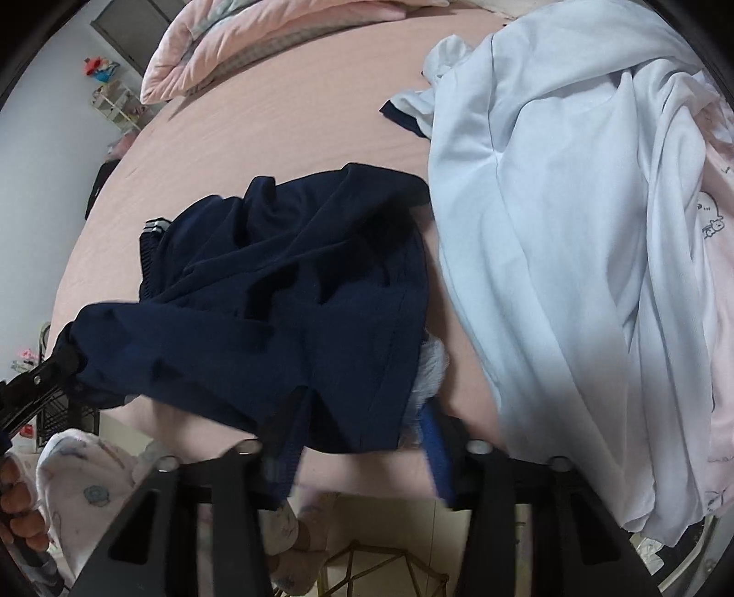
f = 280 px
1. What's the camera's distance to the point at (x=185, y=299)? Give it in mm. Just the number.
133
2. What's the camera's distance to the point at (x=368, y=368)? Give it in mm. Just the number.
111
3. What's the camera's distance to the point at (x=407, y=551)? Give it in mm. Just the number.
443
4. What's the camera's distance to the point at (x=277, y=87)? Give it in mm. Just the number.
333
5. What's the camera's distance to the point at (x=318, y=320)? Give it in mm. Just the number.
120
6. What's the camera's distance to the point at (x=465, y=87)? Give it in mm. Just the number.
99
